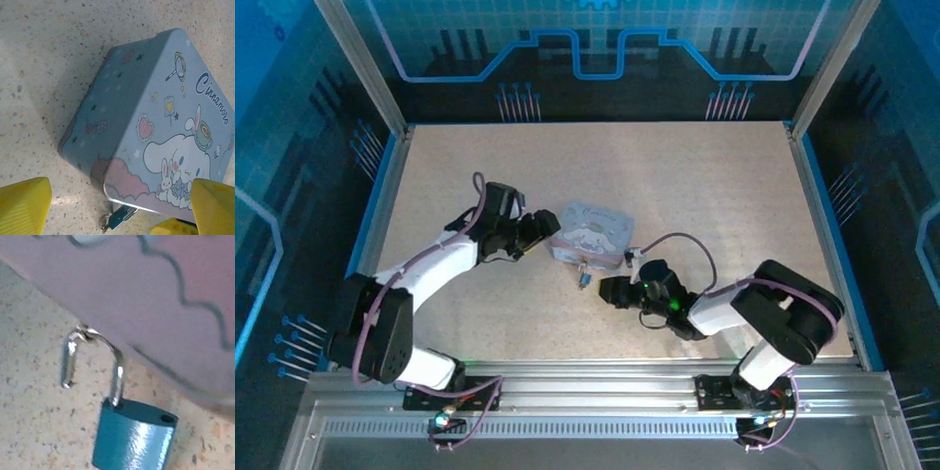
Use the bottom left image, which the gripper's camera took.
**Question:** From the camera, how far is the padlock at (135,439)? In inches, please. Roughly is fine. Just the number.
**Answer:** 5

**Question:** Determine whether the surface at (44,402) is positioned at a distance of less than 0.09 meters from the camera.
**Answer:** nope

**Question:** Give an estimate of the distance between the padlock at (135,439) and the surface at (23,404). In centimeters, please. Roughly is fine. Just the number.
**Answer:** 11

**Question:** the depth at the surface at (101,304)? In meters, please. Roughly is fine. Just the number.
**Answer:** 0.07

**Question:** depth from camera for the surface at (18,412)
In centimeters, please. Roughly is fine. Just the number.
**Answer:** 23

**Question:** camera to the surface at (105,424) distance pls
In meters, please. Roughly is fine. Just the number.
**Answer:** 0.13

